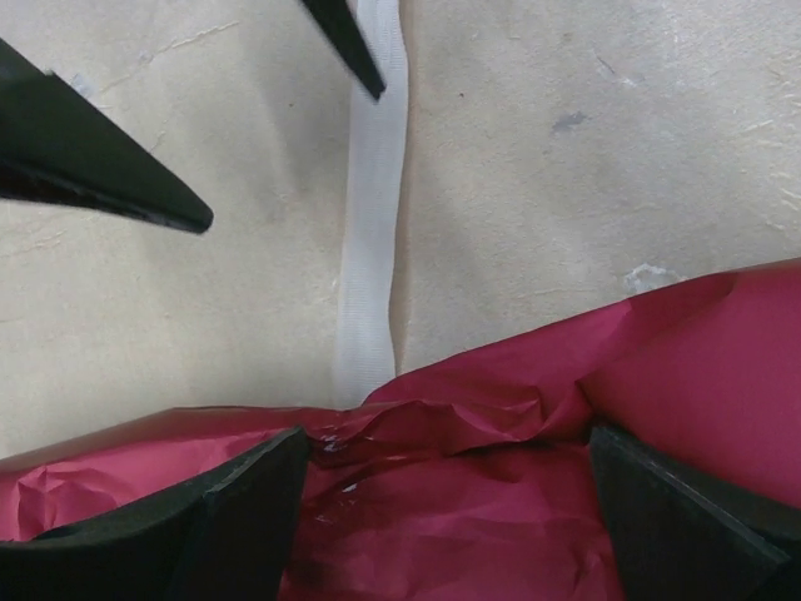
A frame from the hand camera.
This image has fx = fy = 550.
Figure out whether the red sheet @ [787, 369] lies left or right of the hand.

Right.

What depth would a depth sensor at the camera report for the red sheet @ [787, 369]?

About 116 mm.

